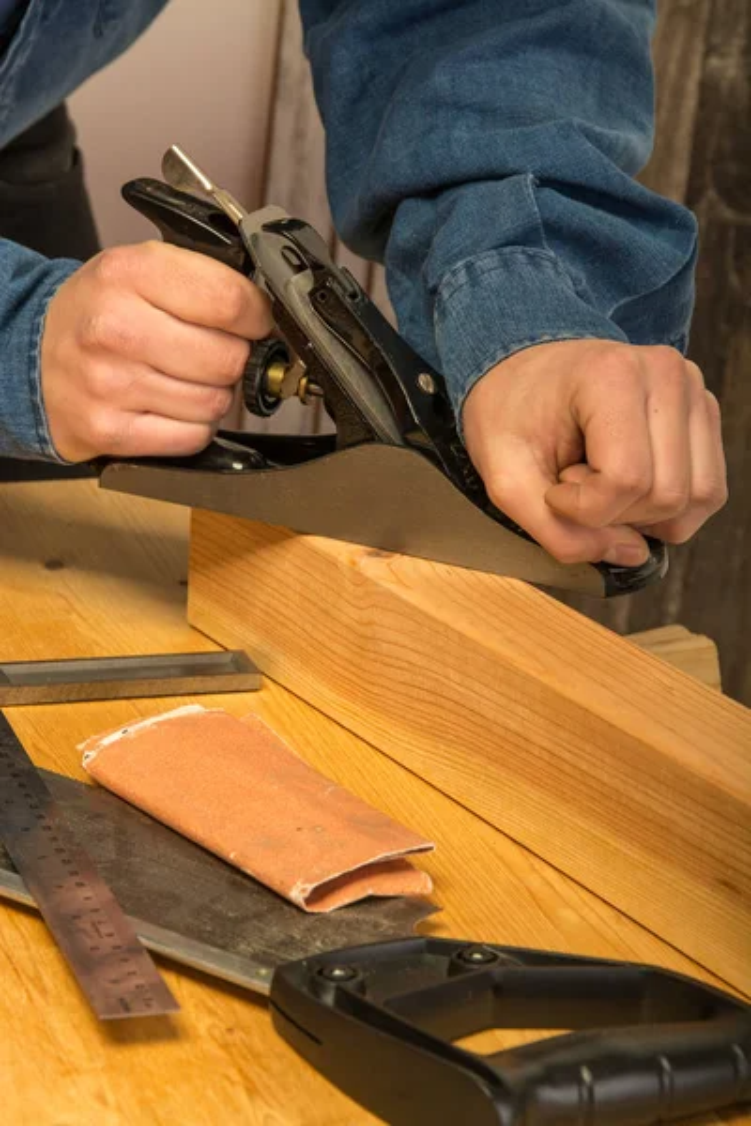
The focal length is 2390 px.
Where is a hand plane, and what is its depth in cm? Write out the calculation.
Position in the image: (359, 395)
Endpoints: (122, 192), (584, 592)
Size in the image = sqrt((584 - 122)^2 + (592 - 192)^2) = 611 px
Actual size: about 24.5 cm
Distance from the camera = focal length * actual size / size in the image = 2390 * 24.5 / 611 = 95.8 cm
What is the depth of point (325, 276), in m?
0.95
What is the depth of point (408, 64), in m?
1.13
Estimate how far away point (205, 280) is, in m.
0.95
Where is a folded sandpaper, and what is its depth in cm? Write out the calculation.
Position in the image: (258, 807)
Endpoints: (96, 736), (427, 890)
Size in the image = sqrt((427 - 96)^2 + (890 - 736)^2) = 365 px
Actual size: about 12.5 cm
Distance from the camera = focal length * actual size / size in the image = 2390 * 12.5 / 365 = 81.8 cm
